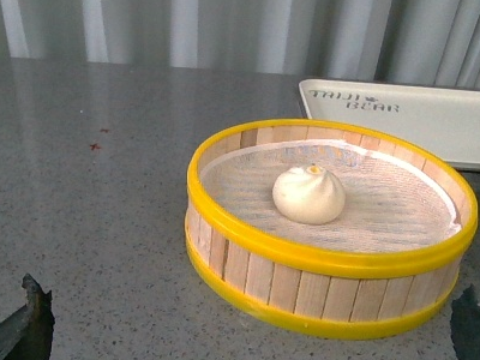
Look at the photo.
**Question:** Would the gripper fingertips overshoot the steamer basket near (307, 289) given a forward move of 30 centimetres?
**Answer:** Yes.

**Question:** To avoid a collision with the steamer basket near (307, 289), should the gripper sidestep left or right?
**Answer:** Left.

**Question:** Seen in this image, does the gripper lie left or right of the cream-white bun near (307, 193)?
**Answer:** Left.

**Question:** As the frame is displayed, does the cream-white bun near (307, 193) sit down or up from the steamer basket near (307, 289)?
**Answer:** Up.

